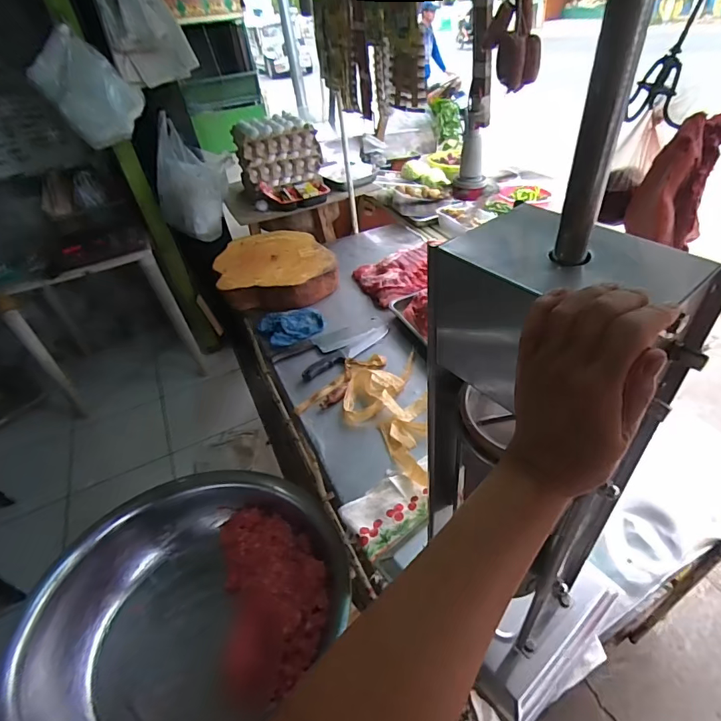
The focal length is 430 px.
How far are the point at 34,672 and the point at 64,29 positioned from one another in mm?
1786

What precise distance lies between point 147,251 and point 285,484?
4.121ft

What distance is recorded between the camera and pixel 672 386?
0.358 meters

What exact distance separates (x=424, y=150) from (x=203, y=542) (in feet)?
6.590

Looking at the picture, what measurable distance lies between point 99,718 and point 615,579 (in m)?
0.946

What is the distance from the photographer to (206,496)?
107.5 cm

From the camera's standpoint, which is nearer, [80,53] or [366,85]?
[366,85]

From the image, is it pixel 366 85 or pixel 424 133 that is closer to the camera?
pixel 366 85

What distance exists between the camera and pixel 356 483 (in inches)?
35.66

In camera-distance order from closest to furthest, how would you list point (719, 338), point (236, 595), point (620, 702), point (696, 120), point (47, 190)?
1. point (696, 120)
2. point (236, 595)
3. point (620, 702)
4. point (47, 190)
5. point (719, 338)

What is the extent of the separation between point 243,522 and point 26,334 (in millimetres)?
1340

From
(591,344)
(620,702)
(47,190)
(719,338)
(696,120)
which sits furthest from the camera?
(719,338)

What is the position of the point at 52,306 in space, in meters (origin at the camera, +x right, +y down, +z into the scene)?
(-1.446, -0.257, 2.152)

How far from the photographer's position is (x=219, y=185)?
1678mm

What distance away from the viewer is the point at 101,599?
94.4 centimetres

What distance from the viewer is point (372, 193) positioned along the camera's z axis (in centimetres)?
187.7

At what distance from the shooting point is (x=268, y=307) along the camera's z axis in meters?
1.414

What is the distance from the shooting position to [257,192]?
5.613ft

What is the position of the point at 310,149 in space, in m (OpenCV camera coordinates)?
(-0.189, -0.827, 1.698)

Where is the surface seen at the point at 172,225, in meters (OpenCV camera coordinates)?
(-0.746, -0.542, 1.783)

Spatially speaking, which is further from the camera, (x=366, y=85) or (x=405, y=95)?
(x=366, y=85)

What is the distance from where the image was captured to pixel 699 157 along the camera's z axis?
1.702 ft

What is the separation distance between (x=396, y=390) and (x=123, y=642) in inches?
30.81
